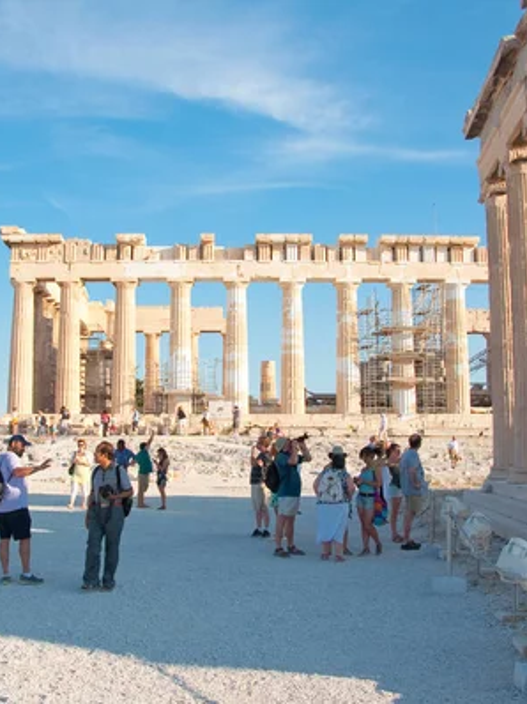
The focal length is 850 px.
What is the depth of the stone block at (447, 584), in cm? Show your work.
Endpoints: (431, 584), (467, 584)
Real size: about 36.7 cm
Apparent size = 467 - 431 = 36 px
Distance from the camera = focal length * real size / apparent size = 850 * 36.7 / 36 = 866.5 cm
